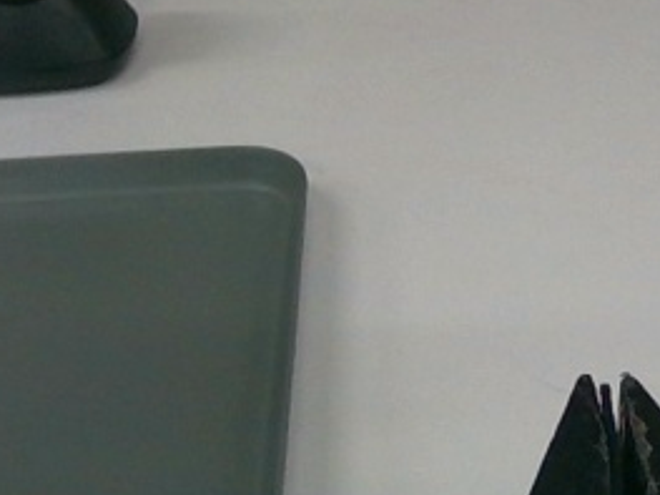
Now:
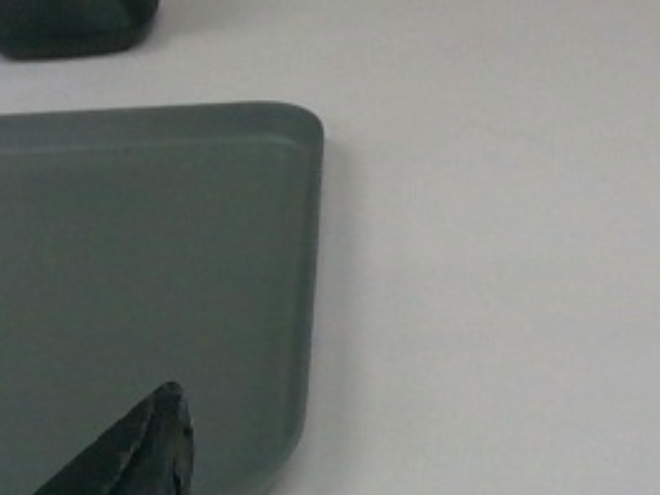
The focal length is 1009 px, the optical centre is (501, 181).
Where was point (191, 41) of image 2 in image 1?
[171, 73]
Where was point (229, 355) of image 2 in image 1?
[198, 444]
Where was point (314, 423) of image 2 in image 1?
out of view
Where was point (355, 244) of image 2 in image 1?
[339, 309]
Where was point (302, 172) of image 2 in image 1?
[283, 225]
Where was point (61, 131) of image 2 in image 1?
[24, 180]
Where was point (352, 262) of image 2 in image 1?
[336, 330]
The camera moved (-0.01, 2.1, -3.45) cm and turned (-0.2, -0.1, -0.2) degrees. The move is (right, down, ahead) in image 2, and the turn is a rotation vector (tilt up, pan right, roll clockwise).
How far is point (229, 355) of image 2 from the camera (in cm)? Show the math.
Same point in image 1: (198, 444)
Lens distortion: small
With the camera's turn undone = (198, 444) rotated by (0.2, 0.1, 0.2) degrees = (199, 439)
Parallax in y = 439 − 355 = 84 px
Pixels from centre = 439 − 181 = 258 px
Depth = (focal length × move down − pixels from centre × move ahead) / parallax = (1009 × 2.1 − 258 × (-3.45)) / 84 = (2118.9 − (-890.1)) / 84 = 3009 / 84 = 35.8 cm
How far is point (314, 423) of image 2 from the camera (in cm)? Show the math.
Same point in image 1: out of view, so can't triangulate
Depth ≈ 33.1 cm
